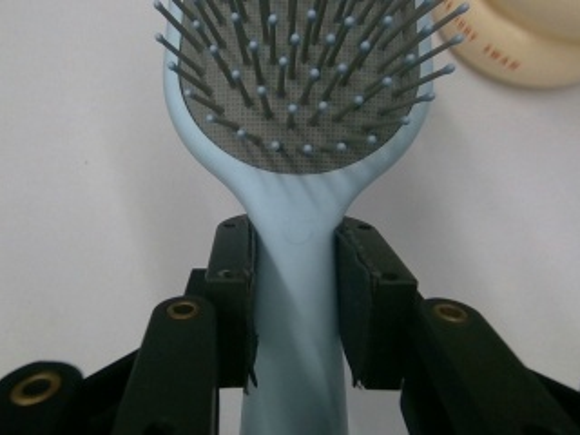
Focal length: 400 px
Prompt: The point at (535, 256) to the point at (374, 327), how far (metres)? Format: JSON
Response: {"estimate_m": 0.151}

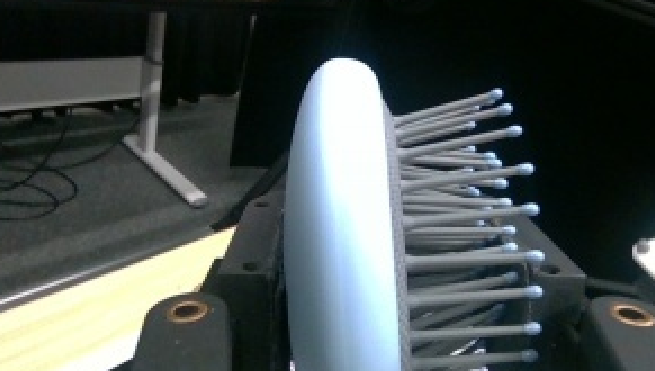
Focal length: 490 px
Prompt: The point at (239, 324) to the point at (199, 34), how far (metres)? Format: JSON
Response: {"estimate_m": 2.283}

